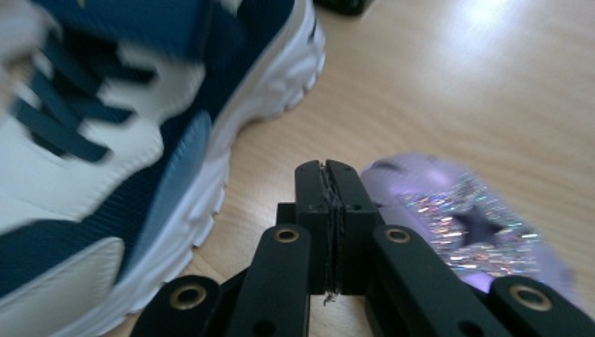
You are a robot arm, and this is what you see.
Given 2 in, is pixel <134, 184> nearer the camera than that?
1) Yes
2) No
2
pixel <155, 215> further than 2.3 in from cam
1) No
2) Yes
2
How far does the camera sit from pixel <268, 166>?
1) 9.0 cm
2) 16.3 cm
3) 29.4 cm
2
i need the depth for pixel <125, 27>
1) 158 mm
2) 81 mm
2
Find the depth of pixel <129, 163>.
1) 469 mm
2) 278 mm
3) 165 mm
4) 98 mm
4
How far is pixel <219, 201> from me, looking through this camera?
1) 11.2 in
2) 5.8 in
2
